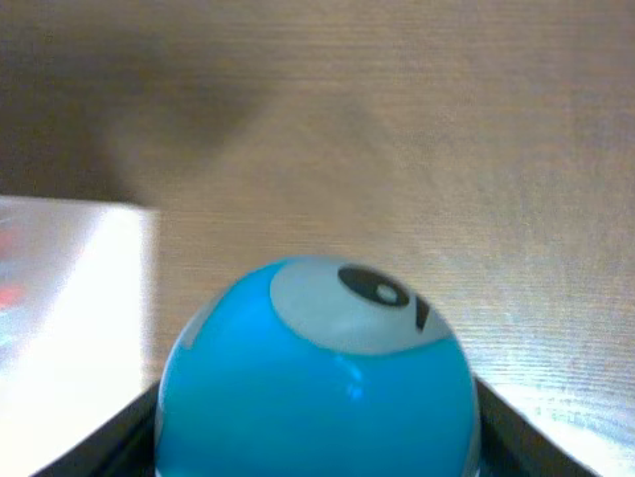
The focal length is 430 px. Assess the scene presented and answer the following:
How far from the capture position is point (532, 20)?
0.704 ft

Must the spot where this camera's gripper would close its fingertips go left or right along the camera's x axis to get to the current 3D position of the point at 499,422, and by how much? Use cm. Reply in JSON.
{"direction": "right", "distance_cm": 3.2}

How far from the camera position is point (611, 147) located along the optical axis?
215 millimetres

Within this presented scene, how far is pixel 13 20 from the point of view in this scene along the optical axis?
0.730ft

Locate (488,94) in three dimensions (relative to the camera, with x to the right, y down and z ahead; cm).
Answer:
(8.6, -7.2, 21.6)

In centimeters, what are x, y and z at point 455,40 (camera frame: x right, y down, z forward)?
(6.9, -9.9, 21.6)

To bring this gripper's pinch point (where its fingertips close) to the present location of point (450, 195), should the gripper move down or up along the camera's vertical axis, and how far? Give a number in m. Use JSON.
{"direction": "up", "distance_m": 0.056}

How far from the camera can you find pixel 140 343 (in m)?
0.23

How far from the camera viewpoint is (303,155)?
220 mm

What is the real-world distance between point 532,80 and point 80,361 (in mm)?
276

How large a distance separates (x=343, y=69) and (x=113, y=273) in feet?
0.53

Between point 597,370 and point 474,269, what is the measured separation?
0.264 ft

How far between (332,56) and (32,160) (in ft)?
0.56

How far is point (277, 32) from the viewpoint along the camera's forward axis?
218mm

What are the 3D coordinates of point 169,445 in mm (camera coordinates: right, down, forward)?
(-24, 33, 68)

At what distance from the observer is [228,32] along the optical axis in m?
0.22

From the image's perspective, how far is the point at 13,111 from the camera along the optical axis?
0.22m

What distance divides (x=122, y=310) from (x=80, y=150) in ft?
0.29

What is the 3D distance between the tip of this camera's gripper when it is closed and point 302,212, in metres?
0.14

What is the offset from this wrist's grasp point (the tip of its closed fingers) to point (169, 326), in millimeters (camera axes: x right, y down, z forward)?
(-75, 12, 131)

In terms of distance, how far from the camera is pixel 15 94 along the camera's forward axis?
22.4 cm

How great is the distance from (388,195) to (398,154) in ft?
0.07
